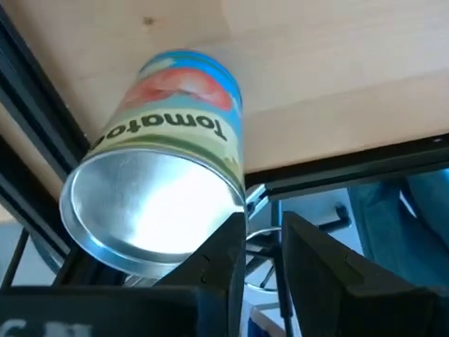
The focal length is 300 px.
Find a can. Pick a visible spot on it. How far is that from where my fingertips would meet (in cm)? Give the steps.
Where the fingertips would meet: at (259, 224), depth ≈ 11.0 cm
Can: at (152, 192), depth ≈ 11.7 cm
Ahead = object depth - fingertip depth = 11.7 - 11.0 = 0.7 cm
Right of the fingertips ≈ -4.0 cm
Down from the fingertips ≈ -1.1 cm
Total distance = sqrt(ahead^2 + right^2 + down^2) = sqrt(0.7^2 + (-4.0)^2 + (-1.1)^2) = 4.2 cm
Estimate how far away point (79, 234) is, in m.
0.122
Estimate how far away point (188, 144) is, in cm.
10.6
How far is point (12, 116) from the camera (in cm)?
18.5
